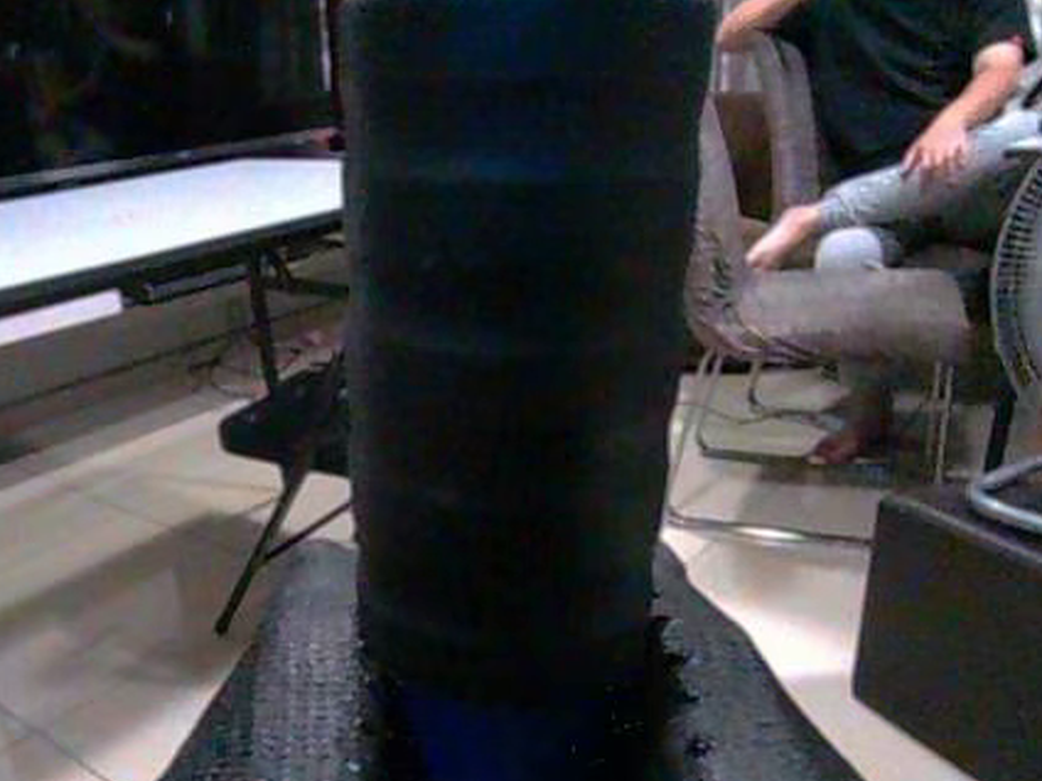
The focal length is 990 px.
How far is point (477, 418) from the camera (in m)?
0.060
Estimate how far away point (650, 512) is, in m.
0.066
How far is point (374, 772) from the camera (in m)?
0.063
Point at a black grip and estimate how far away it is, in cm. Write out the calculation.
Position in the image: (465, 497)
Edges: (355, 301), (679, 307)
Size in pixels = sqrt((679 - 355)**2 + (307 - 301)**2) = 324 px
Physical size ~ 2.1 cm
Distance = focal length * physical size / size in pixels = 990 * 2.1 / 324 = 6.4 cm
